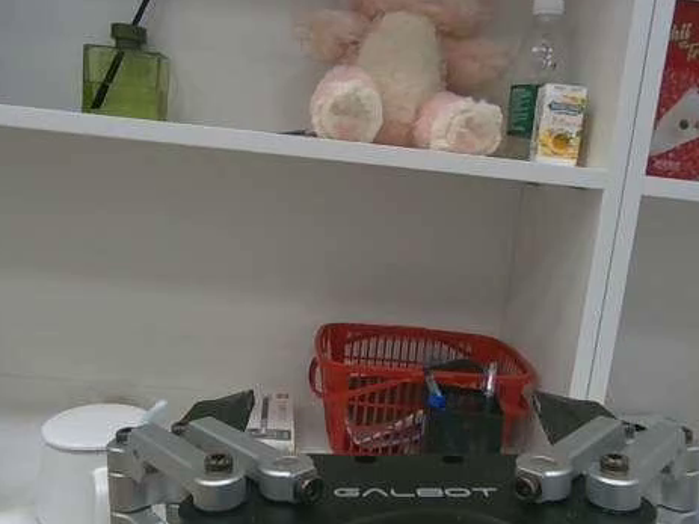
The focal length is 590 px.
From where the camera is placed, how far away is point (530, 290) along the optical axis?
722mm

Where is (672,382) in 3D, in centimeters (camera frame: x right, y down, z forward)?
(47.1, 17.6, 84.1)

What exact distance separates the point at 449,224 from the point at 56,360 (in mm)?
561

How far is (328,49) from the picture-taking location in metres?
0.643

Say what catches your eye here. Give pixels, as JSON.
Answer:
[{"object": "red mesh basket", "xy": [418, 381]}]

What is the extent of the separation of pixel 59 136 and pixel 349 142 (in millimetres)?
355

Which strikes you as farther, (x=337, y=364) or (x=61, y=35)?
(x=61, y=35)

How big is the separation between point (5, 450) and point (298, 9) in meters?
0.593

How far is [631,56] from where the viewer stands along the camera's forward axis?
0.532 metres

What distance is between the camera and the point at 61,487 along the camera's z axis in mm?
450

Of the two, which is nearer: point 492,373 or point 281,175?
point 492,373

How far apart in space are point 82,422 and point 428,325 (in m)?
0.468

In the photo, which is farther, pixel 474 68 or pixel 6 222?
pixel 6 222

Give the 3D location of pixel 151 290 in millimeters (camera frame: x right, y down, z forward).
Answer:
(-263, 38, 793)

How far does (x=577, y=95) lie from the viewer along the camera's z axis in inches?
22.45

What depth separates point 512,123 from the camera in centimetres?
64.8

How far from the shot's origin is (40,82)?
2.438 feet

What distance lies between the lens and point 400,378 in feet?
2.061
